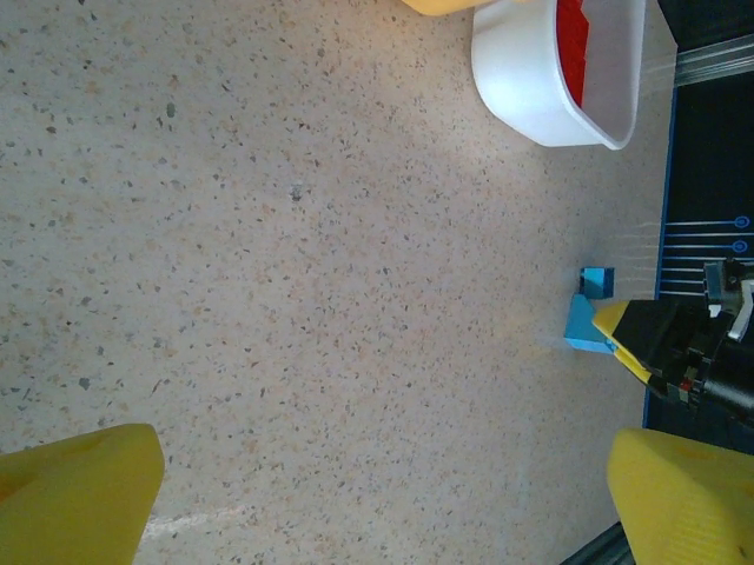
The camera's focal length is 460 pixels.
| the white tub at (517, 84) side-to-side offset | 83 mm to the right |
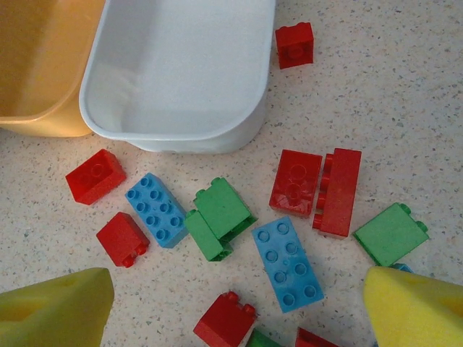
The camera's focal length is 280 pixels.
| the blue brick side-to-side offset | 39 mm to the right |
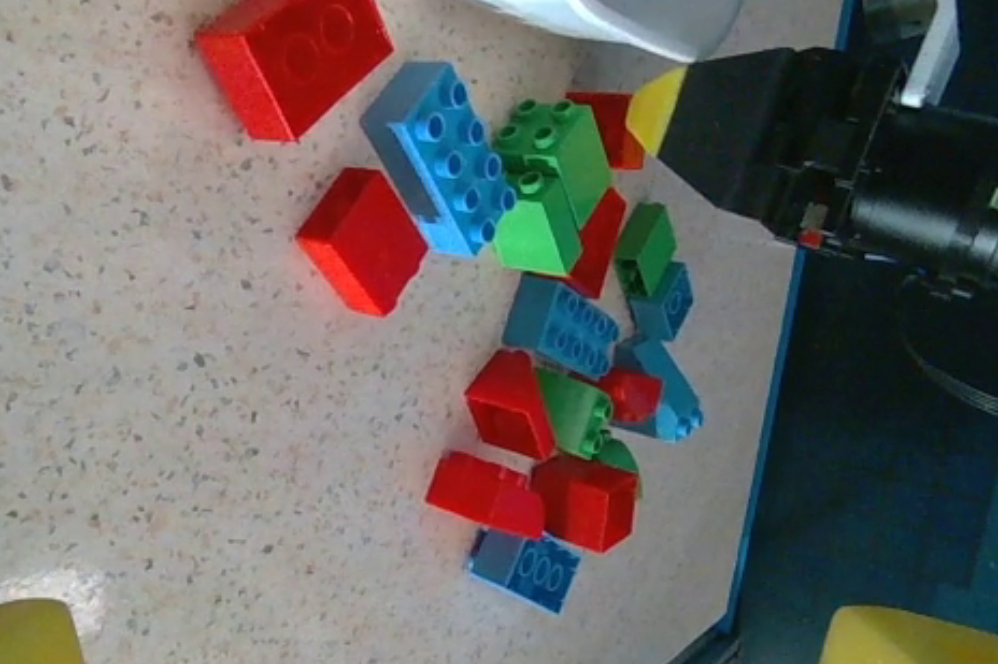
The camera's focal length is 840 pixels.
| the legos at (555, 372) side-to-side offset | 50 mm to the right |
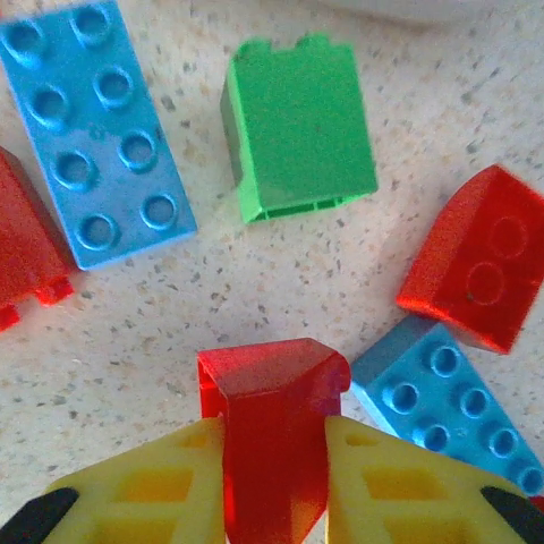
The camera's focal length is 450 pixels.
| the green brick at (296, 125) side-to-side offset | 5 mm to the right |
